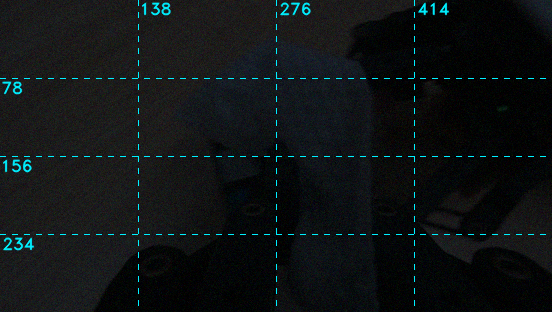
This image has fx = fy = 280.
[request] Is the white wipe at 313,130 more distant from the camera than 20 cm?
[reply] no
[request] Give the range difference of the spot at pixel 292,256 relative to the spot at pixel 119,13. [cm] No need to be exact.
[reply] -15 cm
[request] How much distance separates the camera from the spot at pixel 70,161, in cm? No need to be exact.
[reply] 17 cm
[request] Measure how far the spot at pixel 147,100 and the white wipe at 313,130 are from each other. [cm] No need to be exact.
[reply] 15 cm
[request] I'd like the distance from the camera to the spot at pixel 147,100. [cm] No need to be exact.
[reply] 19 cm
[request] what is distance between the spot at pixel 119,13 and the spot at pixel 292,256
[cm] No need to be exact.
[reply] 24 cm
